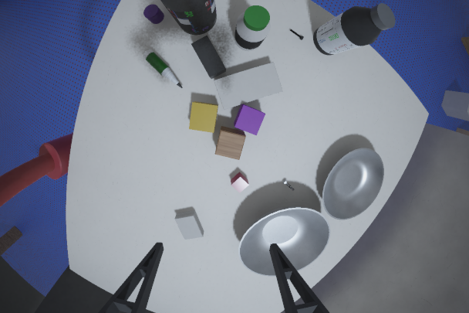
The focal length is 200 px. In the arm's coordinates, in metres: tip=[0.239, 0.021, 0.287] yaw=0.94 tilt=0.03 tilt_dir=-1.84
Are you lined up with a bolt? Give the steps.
Bolt: at (287, 184)
Spot straight below the gripper: (222, 153)
Gap right in the picture: about 0.121 m
Gap up in the picture: about -0.057 m
Picture right, in the arm's axes = (cos(yaw), sin(yaw)) = (cos(0.94), sin(0.94)) = (0.590, 0.808)
Picture up, in the arm's axes = (-sin(yaw), cos(yaw)) = (-0.808, 0.590)
Move = gap right * picture right + gap up * picture up = 0.121 * (0.590, 0.808) + (-0.057) * (-0.808, 0.590) = (0.117, 0.064) m
Goal = tip + move = (0.239, 0.021) + (0.117, 0.064) = (0.356, 0.085) m
Distance to move = sqrt(0.117^2 + 0.064^2) = 0.133 m
Lined up (within 0.02 m)? 0.133 >= 0.02, so no
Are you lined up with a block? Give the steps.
Block: at (239, 182)
Spot straight below the gripper: (222, 153)
Gap right in the picture: about 0.030 m
Gap up in the picture: about -0.045 m
Picture right, in the arm's axes = (cos(yaw), sin(yaw)) = (cos(0.94), sin(0.94)) = (0.590, 0.808)
Picture up, in the arm's axes = (-sin(yaw), cos(yaw)) = (-0.808, 0.590)
Move = gap right * picture right + gap up * picture up = 0.030 * (0.590, 0.808) + (-0.045) * (-0.808, 0.590) = (0.054, -0.002) m
Goal = tip + move = (0.239, 0.021) + (0.054, -0.002) = (0.293, 0.019) m
Distance to move = sqrt(0.054^2 + (-0.002)^2) = 0.054 m
Lined up (within 0.02 m)? 0.054 >= 0.02, so no
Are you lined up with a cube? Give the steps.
Cube: at (230, 143)
Spot straight below the gripper: (222, 153)
Gap right in the picture: about 0.012 m
Gap up in the picture: about 0.027 m
Picture right, in the arm's axes = (cos(yaw), sin(yaw)) = (cos(0.94), sin(0.94)) = (0.590, 0.808)
Picture up, in the arm's axes = (-sin(yaw), cos(yaw)) = (-0.808, 0.590)
Move = gap right * picture right + gap up * picture up = 0.012 * (0.590, 0.808) + 0.027 * (-0.808, 0.590) = (-0.015, 0.026) m
Goal = tip + move = (0.239, 0.021) + (-0.015, 0.026) = (0.224, 0.047) m
Distance to move = sqrt((-0.015)^2 + 0.026^2) = 0.030 m
Lined up (within 0.02 m)? 0.030 >= 0.02, so no
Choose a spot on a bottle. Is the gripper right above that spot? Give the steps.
Bottle: at (252, 28)
Spot straight below the gripper: (222, 153)
Gap right in the picture: about 0.034 m
Gap up in the picture: about 0.180 m
Picture right, in the arm's axes = (cos(yaw), sin(yaw)) = (cos(0.94), sin(0.94)) = (0.590, 0.808)
Picture up, in the arm's axes = (-sin(yaw), cos(yaw)) = (-0.808, 0.590)
Move = gap right * picture right + gap up * picture up = 0.034 * (0.590, 0.808) + 0.180 * (-0.808, 0.590) = (-0.125, 0.134) m
Goal = tip + move = (0.239, 0.021) + (-0.125, 0.134) = (0.114, 0.155) m
Distance to move = sqrt((-0.125)^2 + 0.134^2) = 0.183 m
Lined up (within 0.02 m)? 0.183 >= 0.02, so no
